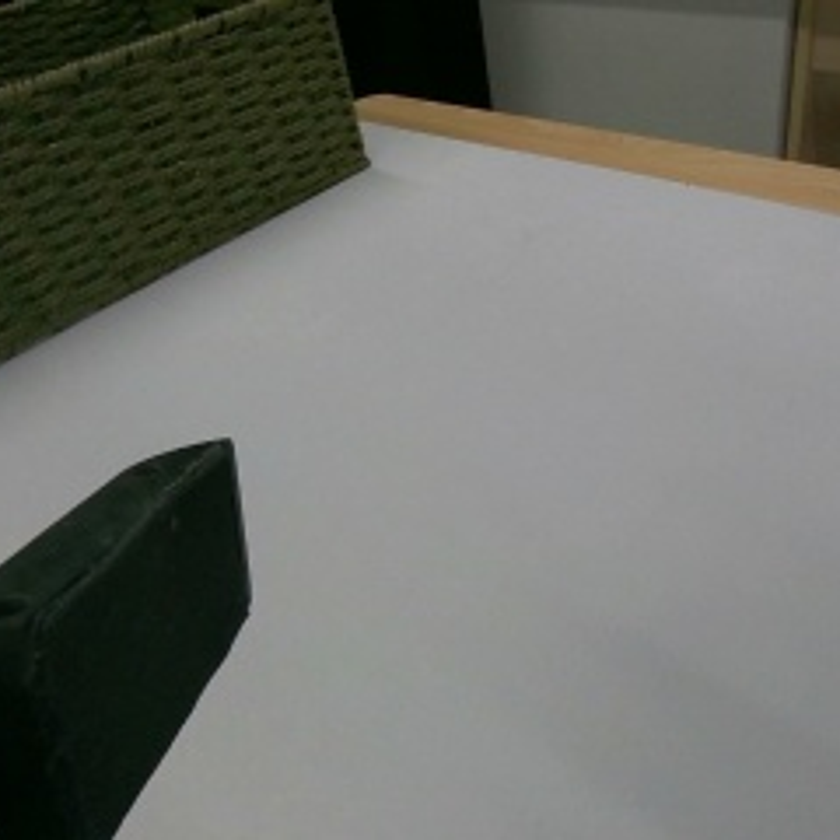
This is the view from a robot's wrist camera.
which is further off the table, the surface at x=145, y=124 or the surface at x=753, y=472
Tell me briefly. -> The one that's higher is the surface at x=145, y=124.
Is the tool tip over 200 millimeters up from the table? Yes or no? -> no
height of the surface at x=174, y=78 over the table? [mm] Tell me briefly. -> Measured up from the table, the surface at x=174, y=78 is at 97 millimeters.
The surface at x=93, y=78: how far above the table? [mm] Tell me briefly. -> Measured up from the table, the surface at x=93, y=78 is at 111 millimeters.
